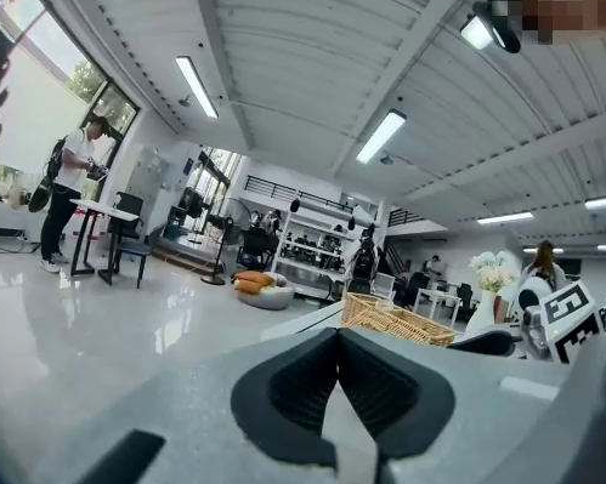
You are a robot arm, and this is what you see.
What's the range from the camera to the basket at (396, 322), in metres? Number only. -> 0.337
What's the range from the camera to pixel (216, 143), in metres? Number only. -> 3.836
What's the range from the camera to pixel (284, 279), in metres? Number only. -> 3.113
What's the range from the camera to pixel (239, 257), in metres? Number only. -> 3.462
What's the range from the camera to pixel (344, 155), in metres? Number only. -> 2.981
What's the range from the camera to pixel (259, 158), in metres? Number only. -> 4.026
